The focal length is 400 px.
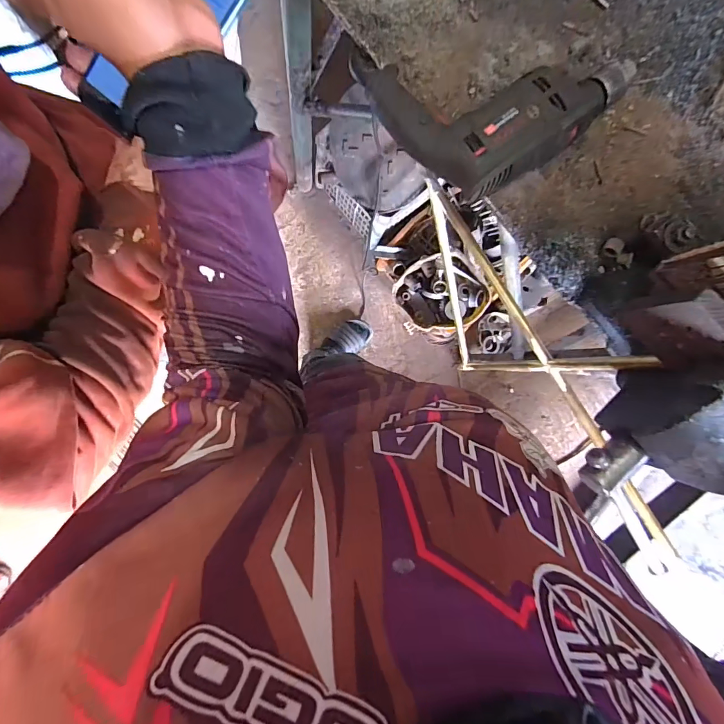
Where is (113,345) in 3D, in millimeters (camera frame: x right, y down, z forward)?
(-186, -12, 296)

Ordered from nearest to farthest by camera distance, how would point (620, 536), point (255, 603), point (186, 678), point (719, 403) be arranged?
point (186, 678)
point (255, 603)
point (719, 403)
point (620, 536)

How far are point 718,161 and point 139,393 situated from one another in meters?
0.713

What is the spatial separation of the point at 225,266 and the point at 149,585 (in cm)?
19.5

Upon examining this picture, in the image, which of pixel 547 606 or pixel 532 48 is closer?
pixel 547 606

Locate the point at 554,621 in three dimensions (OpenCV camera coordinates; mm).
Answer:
(90, 122, 185)

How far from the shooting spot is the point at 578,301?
1.589 ft

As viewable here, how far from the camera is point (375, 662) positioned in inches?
5.33

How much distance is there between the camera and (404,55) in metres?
0.463

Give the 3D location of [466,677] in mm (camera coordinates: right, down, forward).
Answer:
(38, 115, 143)

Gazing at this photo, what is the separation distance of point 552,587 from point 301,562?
0.458 feet

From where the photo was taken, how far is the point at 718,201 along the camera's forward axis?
500 mm

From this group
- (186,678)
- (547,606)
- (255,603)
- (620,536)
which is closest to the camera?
(186,678)

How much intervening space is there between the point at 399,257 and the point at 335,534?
1.156m

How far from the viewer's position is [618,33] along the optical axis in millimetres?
486

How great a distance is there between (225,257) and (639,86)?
56.1 centimetres

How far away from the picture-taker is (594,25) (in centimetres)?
48.4

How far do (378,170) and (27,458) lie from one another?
113.0 centimetres

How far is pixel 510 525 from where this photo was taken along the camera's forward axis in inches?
9.31

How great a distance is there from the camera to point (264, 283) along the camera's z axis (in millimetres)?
281

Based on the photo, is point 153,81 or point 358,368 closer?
point 153,81

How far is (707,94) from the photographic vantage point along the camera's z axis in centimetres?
49.4

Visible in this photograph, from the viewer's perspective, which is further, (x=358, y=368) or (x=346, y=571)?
(x=358, y=368)
